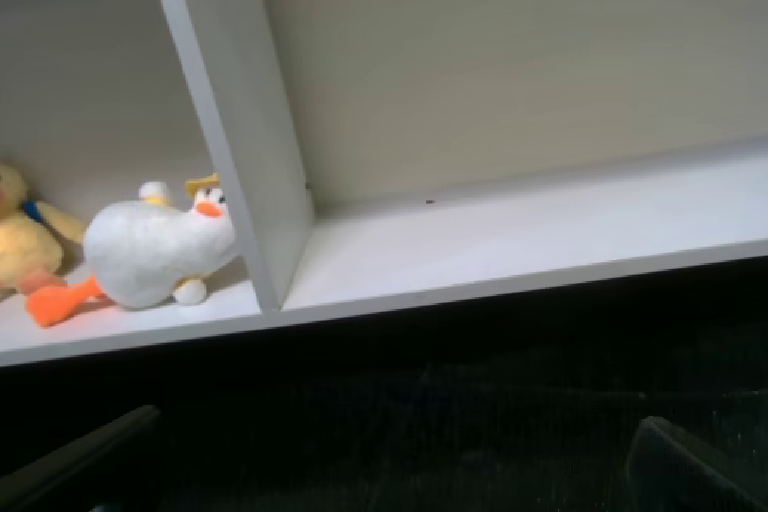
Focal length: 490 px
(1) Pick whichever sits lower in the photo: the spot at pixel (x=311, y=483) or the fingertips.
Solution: The spot at pixel (x=311, y=483) is lower in the photo.
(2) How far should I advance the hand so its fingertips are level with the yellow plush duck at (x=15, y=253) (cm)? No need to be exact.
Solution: Something like 27 cm.
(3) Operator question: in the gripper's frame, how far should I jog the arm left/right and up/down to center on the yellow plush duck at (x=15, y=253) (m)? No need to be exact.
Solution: It's 0.32 m to the left and 0.10 m down.
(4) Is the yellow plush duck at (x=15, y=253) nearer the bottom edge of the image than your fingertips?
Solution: No.
